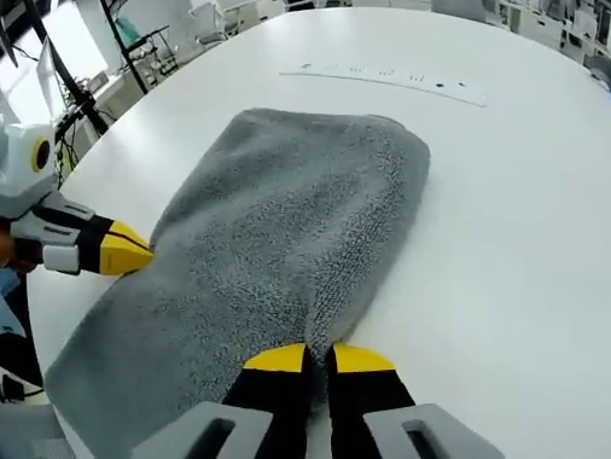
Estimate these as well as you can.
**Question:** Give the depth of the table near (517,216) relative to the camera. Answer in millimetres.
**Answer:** 138 millimetres

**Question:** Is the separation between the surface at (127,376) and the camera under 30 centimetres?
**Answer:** Yes

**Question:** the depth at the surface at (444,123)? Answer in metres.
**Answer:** 0.202 metres

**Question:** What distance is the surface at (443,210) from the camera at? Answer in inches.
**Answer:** 6.2 inches

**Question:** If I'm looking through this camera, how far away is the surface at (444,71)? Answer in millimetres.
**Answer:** 260 millimetres

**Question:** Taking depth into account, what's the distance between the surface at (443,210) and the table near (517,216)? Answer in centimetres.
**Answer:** 6.2 centimetres

